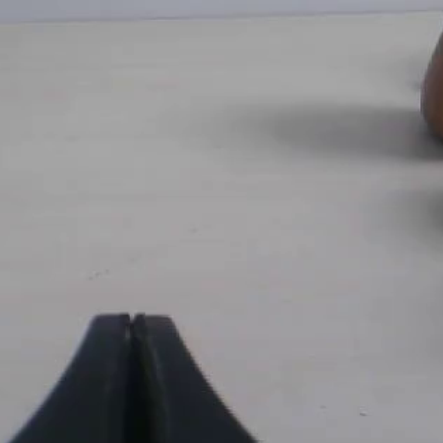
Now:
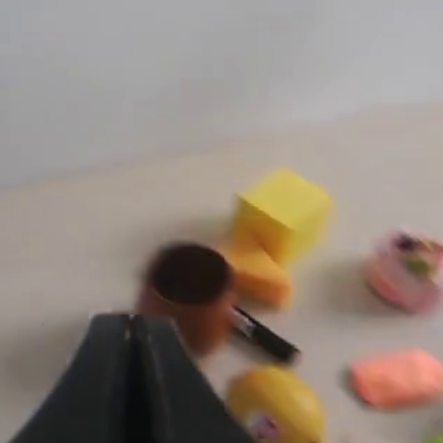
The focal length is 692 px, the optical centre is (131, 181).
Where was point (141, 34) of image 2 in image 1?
out of view
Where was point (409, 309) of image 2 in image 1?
out of view
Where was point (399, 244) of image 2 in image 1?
out of view
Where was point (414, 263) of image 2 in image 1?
out of view
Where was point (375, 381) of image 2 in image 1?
out of view
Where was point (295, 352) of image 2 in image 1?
out of view
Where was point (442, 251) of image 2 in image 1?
out of view
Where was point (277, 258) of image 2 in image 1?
out of view
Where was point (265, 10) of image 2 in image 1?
out of view
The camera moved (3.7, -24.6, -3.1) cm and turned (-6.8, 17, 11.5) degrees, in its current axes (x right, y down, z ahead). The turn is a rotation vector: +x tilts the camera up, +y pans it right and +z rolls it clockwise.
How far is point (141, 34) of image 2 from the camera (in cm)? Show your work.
Match in image 1: out of view, so can't triangulate
Depth by eye ≈ 62.3 cm
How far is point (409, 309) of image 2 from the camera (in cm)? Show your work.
Match in image 1: out of view, so can't triangulate
Depth by eye ≈ 56.7 cm
